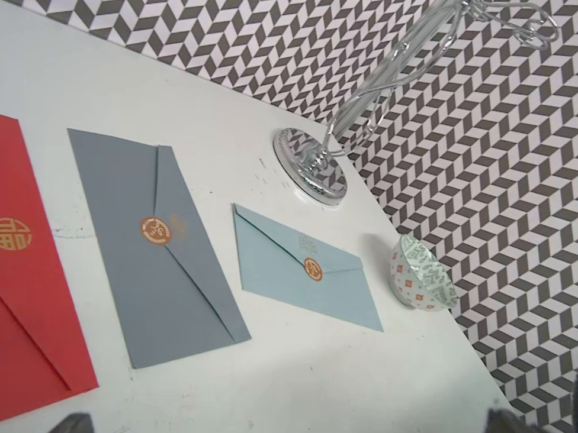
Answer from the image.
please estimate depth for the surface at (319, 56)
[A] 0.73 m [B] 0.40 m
A
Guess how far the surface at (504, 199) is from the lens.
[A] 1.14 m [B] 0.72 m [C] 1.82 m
B
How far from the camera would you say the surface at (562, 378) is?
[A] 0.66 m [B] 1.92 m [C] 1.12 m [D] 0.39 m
A
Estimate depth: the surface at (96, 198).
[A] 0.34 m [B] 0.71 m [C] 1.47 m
A
